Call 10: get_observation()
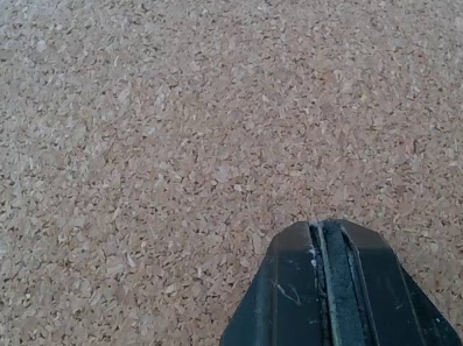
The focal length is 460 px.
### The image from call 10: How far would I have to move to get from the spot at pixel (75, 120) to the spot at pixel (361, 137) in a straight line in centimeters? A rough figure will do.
Going straight from the spot at pixel (75, 120) to the spot at pixel (361, 137) covers 8 cm.

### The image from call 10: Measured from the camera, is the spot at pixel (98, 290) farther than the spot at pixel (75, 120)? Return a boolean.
False

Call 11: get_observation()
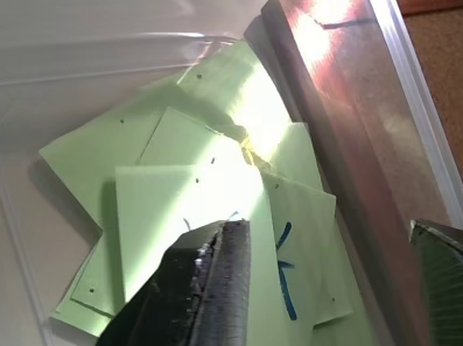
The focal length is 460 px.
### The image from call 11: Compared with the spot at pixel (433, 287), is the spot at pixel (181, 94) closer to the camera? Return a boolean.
False

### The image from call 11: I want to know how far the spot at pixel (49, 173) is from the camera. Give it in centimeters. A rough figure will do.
The distance between the lens and the spot at pixel (49, 173) is 14 cm.

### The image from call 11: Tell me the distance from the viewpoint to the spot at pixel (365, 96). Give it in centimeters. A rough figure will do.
Along the camera's viewing axis, the spot at pixel (365, 96) is 21 cm out.

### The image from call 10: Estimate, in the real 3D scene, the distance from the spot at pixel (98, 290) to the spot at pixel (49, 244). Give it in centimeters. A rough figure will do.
The spot at pixel (49, 244) lies at a distance from the spot at pixel (98, 290) of about 2 cm.

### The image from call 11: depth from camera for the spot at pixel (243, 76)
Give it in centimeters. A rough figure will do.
The range from the camera to the spot at pixel (243, 76) is 18 cm.

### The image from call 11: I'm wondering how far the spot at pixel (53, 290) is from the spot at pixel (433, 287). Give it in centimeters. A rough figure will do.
The straight-line distance between the spot at pixel (433, 287) and the spot at pixel (53, 290) is 10 cm.

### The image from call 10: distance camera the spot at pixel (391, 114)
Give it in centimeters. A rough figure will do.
Measured from the camera, the spot at pixel (391, 114) is 12 cm away.

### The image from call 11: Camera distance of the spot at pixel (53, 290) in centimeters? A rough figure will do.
In camera coordinates, the spot at pixel (53, 290) has a depth of 13 cm.

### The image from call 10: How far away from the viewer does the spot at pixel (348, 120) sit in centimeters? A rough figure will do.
The spot at pixel (348, 120) appears at a camera distance of 12 cm.

